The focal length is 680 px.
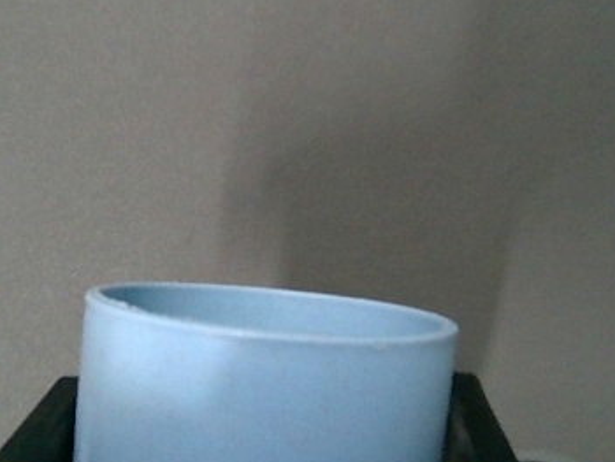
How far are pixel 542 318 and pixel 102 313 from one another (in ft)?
0.562

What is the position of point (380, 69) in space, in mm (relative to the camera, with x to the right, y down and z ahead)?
(25, -56, 232)

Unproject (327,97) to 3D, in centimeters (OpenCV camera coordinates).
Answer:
(0.7, -4.6, 23.3)

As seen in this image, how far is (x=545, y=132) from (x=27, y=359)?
0.198 m

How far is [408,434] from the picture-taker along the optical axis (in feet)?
0.402

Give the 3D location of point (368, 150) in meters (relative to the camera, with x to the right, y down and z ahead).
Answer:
(0.021, -0.028, 0.235)

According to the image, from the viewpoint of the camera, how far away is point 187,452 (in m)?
0.111

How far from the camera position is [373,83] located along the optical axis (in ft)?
0.762

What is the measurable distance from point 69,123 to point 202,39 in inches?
2.16

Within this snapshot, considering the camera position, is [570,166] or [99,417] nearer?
[99,417]

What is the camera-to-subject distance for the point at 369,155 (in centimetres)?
23.6

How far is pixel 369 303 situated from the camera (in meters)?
0.183

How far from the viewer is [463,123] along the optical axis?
23.5 centimetres

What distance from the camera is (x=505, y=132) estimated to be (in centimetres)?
23.5

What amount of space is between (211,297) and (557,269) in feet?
0.419

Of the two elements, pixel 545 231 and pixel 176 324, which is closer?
pixel 176 324

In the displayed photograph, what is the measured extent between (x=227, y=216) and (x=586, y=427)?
147mm

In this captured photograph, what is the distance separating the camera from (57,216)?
236mm

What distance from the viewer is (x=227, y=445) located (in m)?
0.110

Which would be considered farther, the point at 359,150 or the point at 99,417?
the point at 359,150

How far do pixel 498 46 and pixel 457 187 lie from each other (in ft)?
0.166
